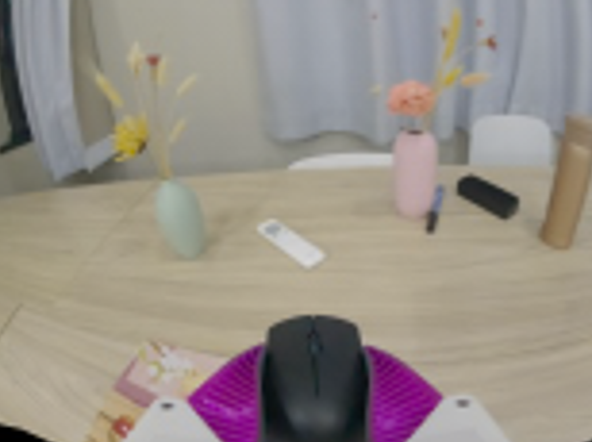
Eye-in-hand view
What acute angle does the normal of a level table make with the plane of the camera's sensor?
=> 33 deg
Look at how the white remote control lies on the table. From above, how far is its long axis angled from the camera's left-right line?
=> 53 deg
